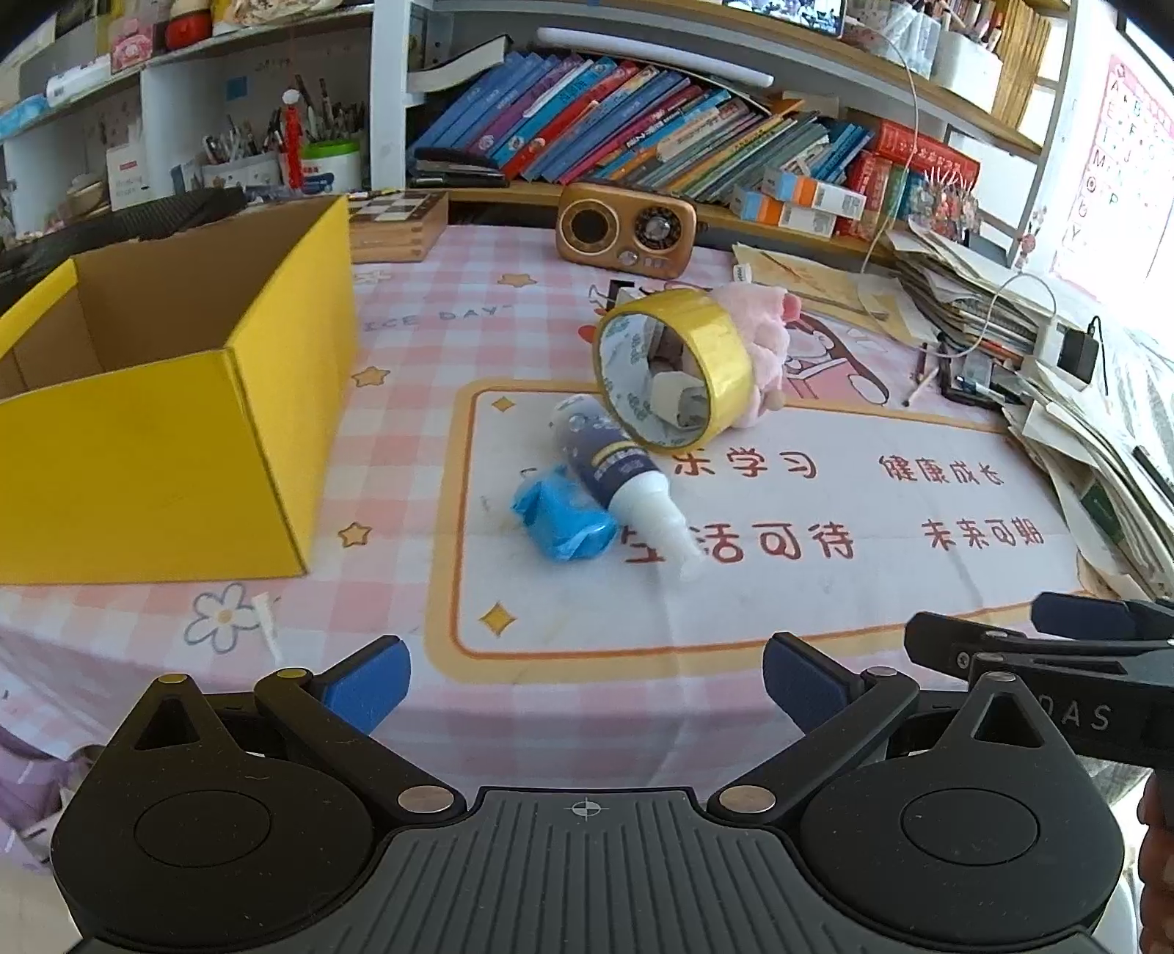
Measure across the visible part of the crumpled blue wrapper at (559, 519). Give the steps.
True span ≈ 3.3 cm
Edges: (533, 543), (589, 494)
Span in the image = √((589 − 533)² + (543 − 494)²) = 74 px
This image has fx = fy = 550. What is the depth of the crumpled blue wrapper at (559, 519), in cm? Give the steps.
Depth = focal length × true span / span in the image = 550 × 3.3 / 74 = 24.5 cm
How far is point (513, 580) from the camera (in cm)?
23.8
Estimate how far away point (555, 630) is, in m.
0.223
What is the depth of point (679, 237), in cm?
47.7
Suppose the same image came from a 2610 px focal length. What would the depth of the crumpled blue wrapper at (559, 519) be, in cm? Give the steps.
Depth = focal length × true span / span in the image = 2610 × 3.3 / 74 = 116.4 cm
